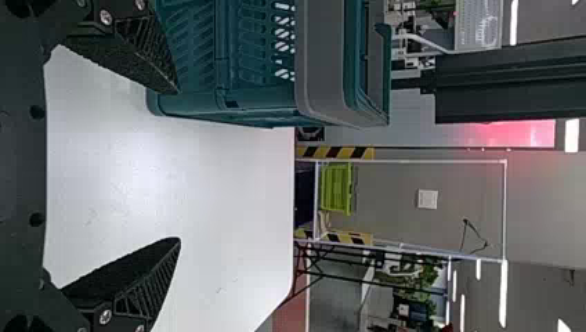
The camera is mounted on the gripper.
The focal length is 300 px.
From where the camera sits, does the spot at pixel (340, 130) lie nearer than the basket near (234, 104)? No.
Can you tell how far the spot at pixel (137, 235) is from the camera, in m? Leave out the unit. 0.349
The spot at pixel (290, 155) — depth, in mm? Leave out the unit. 765
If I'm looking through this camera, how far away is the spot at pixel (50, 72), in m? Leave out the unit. 0.261
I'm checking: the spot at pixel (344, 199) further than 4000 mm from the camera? No.
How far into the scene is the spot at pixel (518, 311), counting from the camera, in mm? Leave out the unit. 3948
